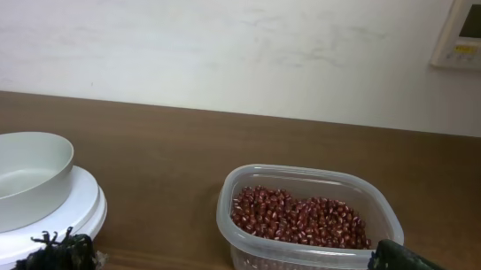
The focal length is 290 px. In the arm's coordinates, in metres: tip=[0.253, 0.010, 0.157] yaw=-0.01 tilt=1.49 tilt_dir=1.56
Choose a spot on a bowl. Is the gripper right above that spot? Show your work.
Bowl: pixel (13, 165)
Where the gripper would land: below the image
Gap right in the image ≈ -0.242 m
Gap up in the image ≈ 0.195 m
Image right, in the arm's axes = (cos(yaw), sin(yaw)) = (cos(-0.01), sin(-0.01)) = (1.000, -0.010)
Image up, in the arm's axes = (-sin(yaw), cos(yaw)) = (0.010, 1.000)
Move = gap right × image right + gap up × image up = -0.242 × (1.000, -0.010) + 0.195 × (0.010, 1.000) = (-0.240, 0.197) m
New position = tip + move = (0.253, 0.010) + (-0.240, 0.197) = (0.013, 0.207) m
Length of the move = √((-0.240)² + 0.197²) = 0.310 m
Lined up (within 0.02 m)? 0.310 ≥ 0.02, so no
